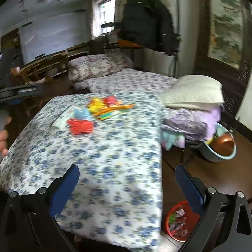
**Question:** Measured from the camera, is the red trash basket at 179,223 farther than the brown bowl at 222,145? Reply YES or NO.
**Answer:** NO

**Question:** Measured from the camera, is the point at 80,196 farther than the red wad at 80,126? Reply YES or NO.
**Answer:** NO

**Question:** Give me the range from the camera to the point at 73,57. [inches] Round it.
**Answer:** 111 inches

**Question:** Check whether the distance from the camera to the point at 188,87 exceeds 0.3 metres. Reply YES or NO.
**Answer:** YES

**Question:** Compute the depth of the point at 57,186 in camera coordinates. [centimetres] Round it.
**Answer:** 7 centimetres

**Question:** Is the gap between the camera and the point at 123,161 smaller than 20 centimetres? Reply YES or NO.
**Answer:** NO

